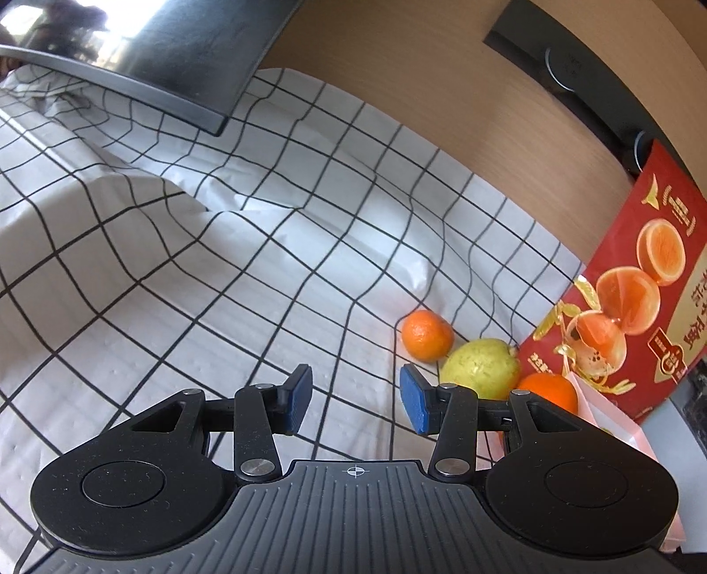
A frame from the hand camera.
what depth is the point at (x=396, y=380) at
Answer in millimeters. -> The camera is 247 millimeters from the point at (x=396, y=380).
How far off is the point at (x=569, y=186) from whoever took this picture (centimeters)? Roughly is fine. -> About 32 centimeters from the camera.
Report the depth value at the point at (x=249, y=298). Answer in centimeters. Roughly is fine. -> About 23 centimeters.
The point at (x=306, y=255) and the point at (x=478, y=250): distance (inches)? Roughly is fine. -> 8 inches
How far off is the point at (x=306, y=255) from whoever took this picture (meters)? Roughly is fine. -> Maybe 0.27 meters.
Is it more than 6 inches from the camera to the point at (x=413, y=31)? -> yep
